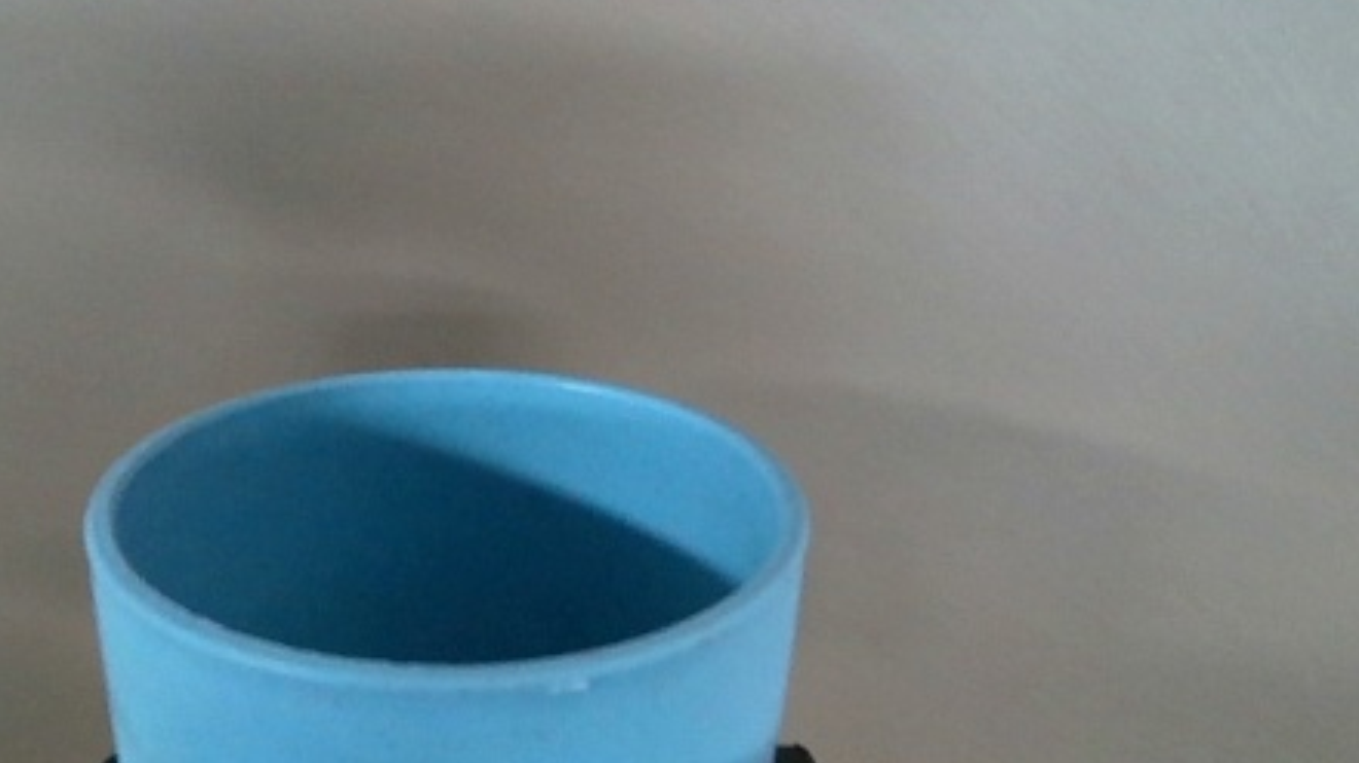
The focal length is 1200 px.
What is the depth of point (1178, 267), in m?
0.217
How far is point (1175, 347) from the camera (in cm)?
22.1
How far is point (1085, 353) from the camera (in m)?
0.224
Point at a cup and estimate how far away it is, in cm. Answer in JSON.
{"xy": [446, 628], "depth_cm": 17.7}
